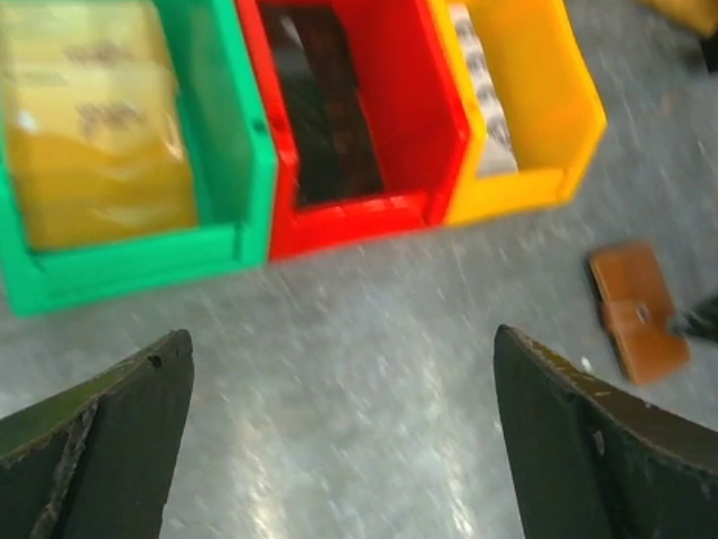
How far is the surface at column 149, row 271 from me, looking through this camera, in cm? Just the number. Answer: 28.0
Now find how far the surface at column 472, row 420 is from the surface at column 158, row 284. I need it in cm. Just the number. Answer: 21.9
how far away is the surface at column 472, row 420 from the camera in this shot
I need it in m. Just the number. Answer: 0.391
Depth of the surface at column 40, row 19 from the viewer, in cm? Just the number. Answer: 29.8
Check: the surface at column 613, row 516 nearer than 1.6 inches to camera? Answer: nope
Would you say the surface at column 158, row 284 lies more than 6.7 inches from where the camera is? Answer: yep
